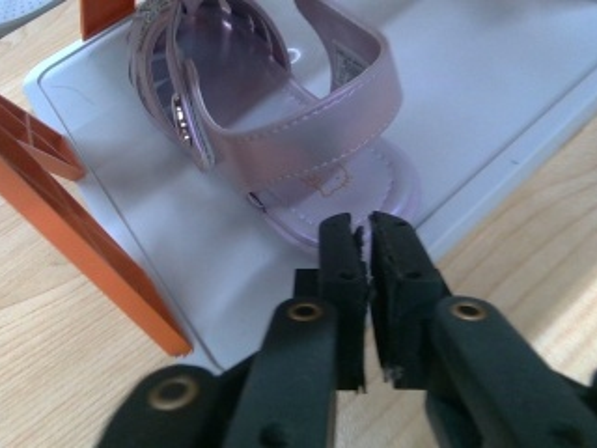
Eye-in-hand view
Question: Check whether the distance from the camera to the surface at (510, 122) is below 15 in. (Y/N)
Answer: Y

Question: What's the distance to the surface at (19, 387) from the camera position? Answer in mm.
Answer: 159

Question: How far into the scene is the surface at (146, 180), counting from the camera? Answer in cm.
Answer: 19

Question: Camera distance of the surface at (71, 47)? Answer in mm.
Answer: 262

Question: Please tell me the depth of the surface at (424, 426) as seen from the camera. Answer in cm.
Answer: 12

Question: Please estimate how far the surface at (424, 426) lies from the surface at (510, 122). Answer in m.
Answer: 0.12

